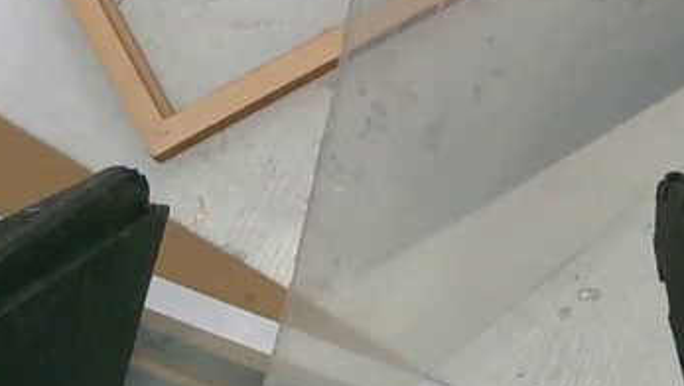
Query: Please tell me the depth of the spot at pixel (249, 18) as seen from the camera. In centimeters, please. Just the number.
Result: 48.8
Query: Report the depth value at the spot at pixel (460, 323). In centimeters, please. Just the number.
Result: 46.6
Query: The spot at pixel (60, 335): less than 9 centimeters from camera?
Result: No
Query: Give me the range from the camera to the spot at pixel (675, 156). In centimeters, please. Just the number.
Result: 47.2
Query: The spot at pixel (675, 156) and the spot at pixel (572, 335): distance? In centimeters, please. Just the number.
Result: 11.7
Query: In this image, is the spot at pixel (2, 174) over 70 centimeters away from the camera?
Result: No
